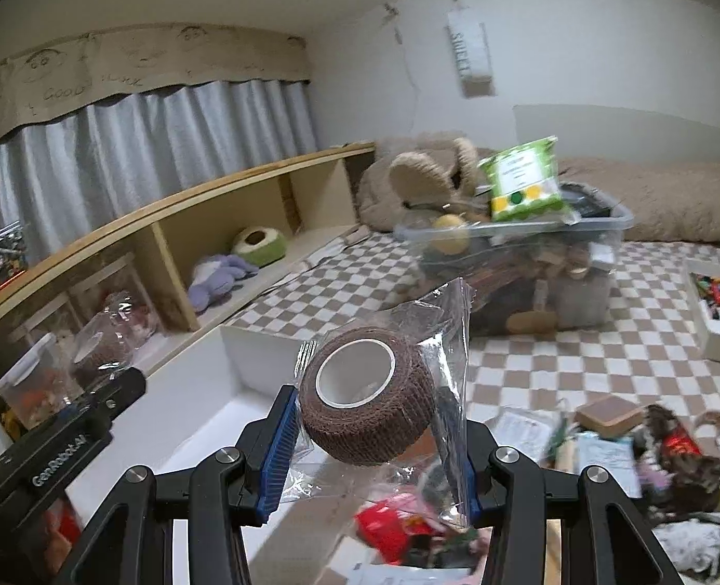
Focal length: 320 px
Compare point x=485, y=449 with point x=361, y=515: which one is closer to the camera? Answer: That would be point x=485, y=449.
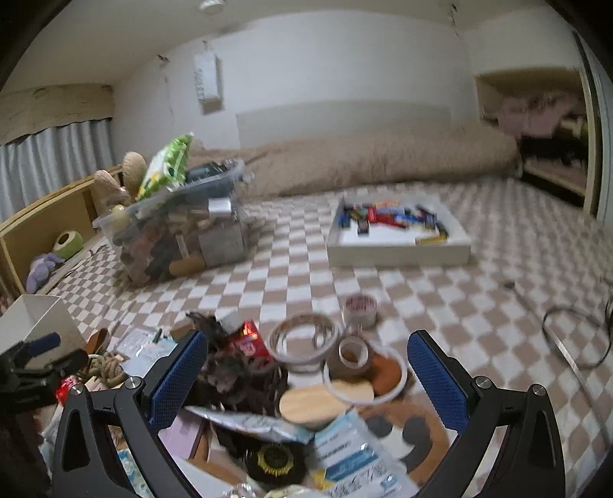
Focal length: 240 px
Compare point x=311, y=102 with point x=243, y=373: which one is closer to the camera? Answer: That would be point x=243, y=373.
